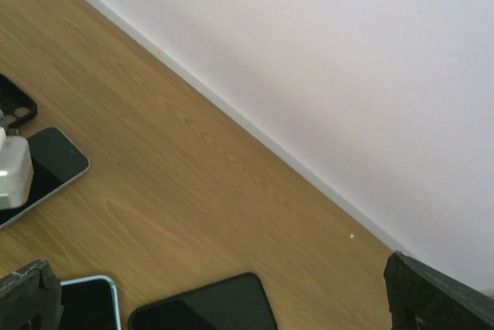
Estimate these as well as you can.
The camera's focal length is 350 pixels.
lateral and vertical gripper move to the phone at <199, 329>: left by 1 inch; down by 9 inches
fingertip plane to the phone at <199, 329>: 6 inches
